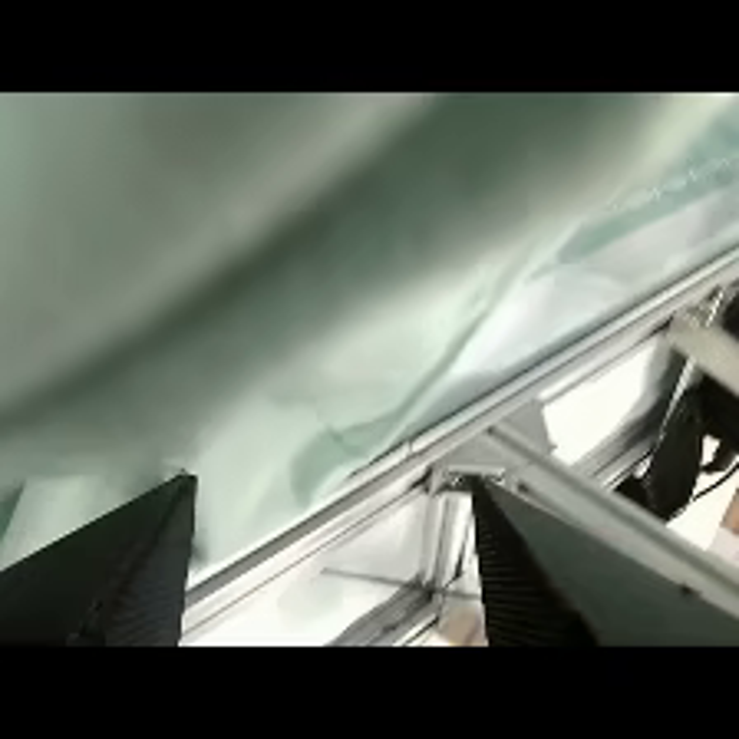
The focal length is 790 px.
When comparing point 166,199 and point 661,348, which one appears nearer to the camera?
point 166,199

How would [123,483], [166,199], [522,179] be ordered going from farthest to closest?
1. [522,179]
2. [123,483]
3. [166,199]

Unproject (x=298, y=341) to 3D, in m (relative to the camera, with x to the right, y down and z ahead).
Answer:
(-0.015, -0.014, 0.263)

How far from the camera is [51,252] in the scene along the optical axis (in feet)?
0.606

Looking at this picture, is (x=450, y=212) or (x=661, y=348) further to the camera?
(x=661, y=348)

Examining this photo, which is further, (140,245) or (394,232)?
(394,232)

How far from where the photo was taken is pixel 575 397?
44.0 cm

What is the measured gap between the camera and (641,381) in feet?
1.657

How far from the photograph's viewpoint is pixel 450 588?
17.15 inches

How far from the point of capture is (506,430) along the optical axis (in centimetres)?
36.7

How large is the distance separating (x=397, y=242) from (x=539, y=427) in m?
0.141

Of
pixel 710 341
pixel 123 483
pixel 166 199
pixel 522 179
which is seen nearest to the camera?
pixel 166 199

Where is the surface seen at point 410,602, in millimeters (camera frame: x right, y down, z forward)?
(36, 119, 430)

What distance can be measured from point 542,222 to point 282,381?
5.47 inches

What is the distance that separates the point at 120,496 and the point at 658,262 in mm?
322

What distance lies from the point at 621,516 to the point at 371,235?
0.165 m

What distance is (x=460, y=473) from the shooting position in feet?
1.146

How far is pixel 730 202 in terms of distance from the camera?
459 mm

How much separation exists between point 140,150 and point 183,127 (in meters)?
0.012

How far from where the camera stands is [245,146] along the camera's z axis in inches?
8.14

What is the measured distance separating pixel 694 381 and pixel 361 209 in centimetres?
39.2

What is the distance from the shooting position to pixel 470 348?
34.4 centimetres

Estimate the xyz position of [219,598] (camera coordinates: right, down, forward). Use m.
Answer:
(-0.047, 0.081, 0.298)
